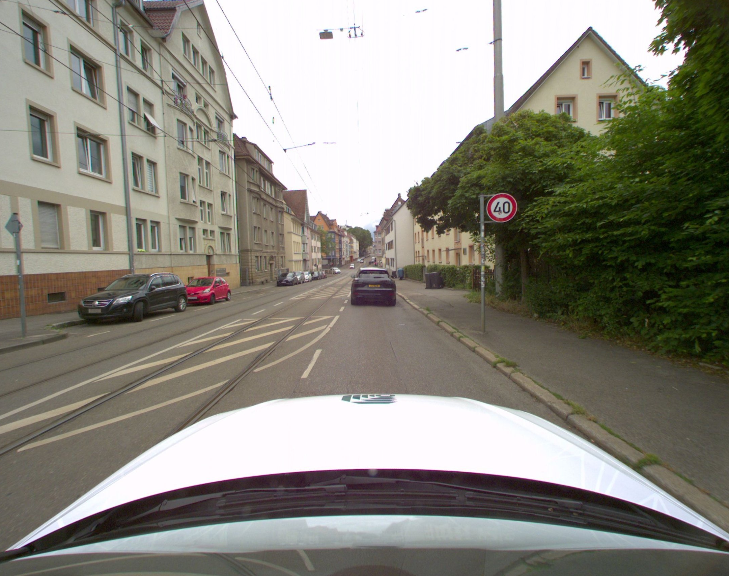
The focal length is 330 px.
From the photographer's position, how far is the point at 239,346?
6.96 metres

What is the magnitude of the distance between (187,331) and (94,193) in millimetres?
10153

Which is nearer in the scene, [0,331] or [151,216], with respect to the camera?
[0,331]

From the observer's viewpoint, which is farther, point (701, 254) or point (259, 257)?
point (259, 257)

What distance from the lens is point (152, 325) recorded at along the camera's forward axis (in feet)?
33.7

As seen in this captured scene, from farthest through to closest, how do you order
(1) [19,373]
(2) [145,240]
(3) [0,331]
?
(2) [145,240] > (3) [0,331] > (1) [19,373]

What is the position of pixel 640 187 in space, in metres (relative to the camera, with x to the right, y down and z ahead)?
(3.51, -1.27, 4.11)

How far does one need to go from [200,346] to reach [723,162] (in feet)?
29.1

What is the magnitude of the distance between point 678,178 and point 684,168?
51 cm

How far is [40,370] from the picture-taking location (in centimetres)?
568

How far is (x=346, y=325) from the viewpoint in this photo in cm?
884

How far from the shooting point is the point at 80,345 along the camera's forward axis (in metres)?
7.68

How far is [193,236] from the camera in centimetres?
2249

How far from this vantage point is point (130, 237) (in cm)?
1617

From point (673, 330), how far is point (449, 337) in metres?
3.70

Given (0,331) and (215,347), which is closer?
(215,347)

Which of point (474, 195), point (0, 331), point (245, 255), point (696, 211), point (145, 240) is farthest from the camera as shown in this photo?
point (245, 255)

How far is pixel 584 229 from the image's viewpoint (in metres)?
5.55

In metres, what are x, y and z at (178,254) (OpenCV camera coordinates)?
(-11.67, -2.11, 20.44)

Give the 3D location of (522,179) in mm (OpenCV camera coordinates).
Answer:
(3457, -2350, 7047)

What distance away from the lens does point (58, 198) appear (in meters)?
12.4

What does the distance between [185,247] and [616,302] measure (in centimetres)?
2272

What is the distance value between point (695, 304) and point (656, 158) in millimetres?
1903
